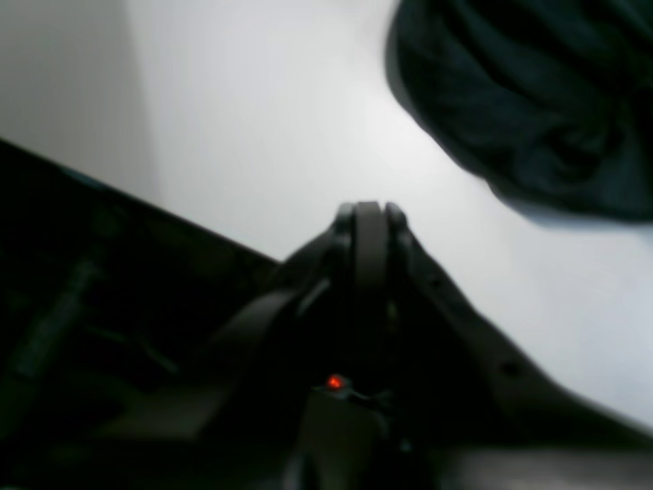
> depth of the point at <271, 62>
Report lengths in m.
0.224 meters
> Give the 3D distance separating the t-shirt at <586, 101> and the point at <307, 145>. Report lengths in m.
0.178 meters
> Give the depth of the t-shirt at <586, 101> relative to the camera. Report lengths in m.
0.219 meters
